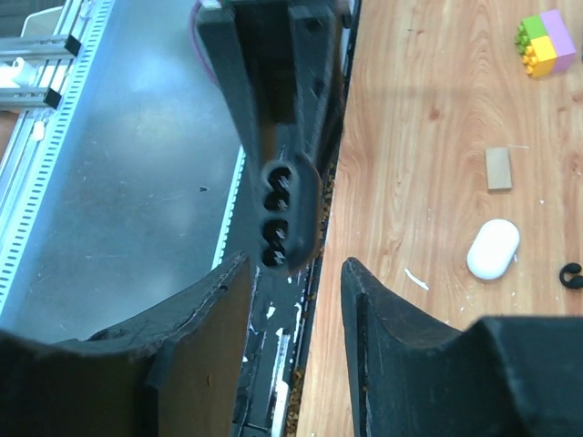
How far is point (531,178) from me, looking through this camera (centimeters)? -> approximately 42.2 centimeters
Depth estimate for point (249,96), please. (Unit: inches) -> approximately 8.7 inches
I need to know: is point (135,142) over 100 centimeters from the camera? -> nope
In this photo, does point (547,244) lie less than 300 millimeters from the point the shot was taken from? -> nope
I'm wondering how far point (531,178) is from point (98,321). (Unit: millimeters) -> approximately 575 millimeters
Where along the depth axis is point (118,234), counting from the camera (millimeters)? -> approximately 576 millimeters
